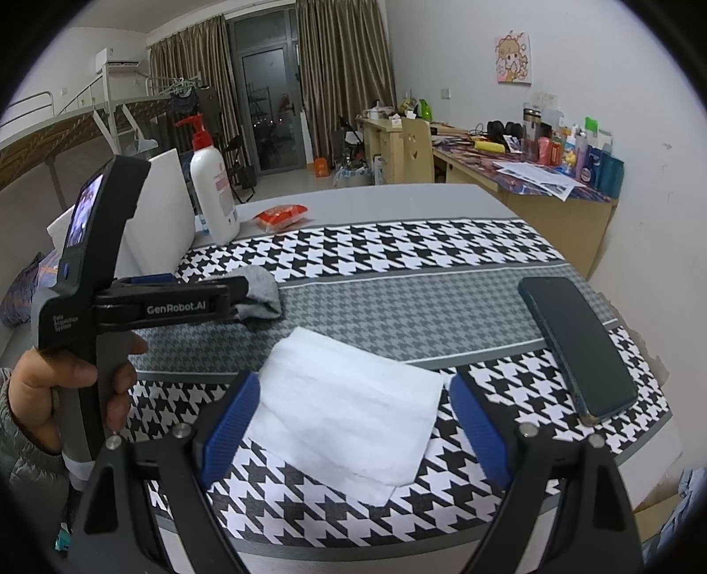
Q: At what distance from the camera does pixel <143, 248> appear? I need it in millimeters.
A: around 252 mm
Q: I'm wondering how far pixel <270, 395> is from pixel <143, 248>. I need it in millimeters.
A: around 253 mm
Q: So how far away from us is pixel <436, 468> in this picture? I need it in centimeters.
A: around 13.4 cm
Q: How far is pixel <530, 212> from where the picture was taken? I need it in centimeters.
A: around 55.5 cm
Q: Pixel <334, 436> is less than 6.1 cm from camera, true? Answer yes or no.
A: no
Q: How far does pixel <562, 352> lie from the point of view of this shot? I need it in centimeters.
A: around 16.8 cm
